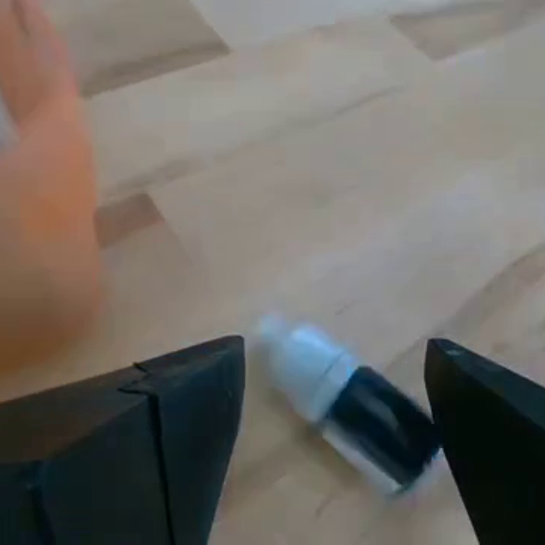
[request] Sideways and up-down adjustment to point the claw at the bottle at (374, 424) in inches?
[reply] Right by 0.3 inches; down by 0.5 inches
